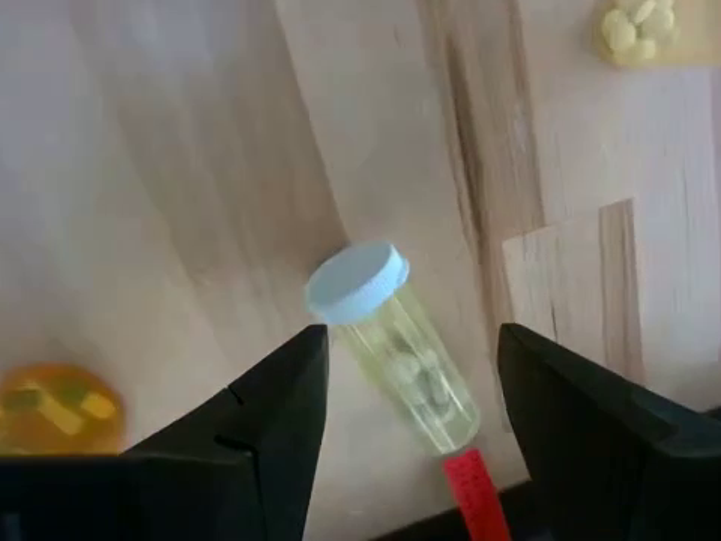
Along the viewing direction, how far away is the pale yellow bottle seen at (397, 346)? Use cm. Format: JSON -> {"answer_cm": 14.2}
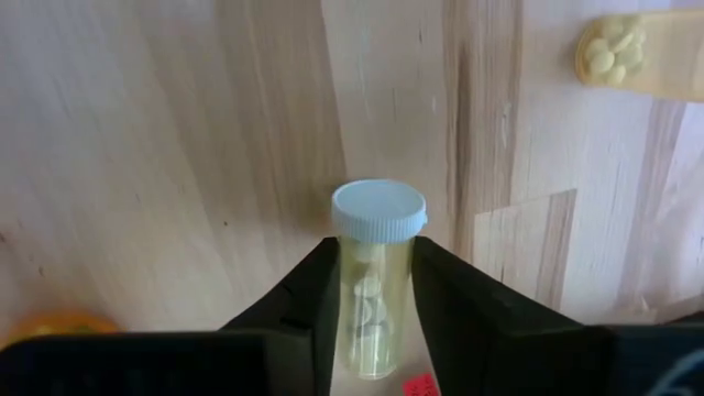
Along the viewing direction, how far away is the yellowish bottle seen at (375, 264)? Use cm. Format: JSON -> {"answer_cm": 10.0}
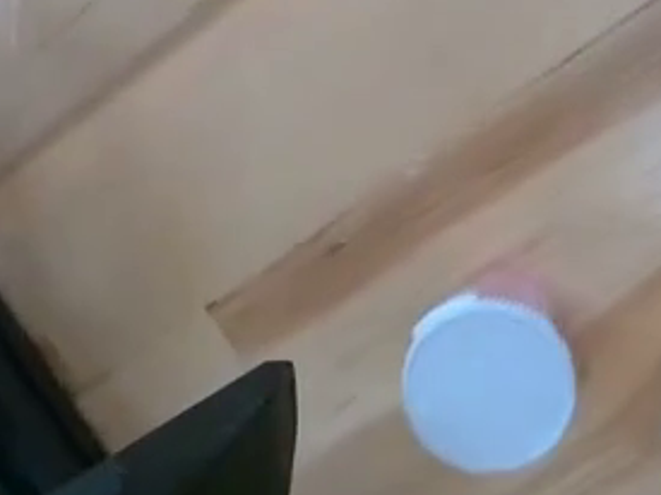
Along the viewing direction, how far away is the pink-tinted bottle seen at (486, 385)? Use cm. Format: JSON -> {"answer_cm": 11.6}
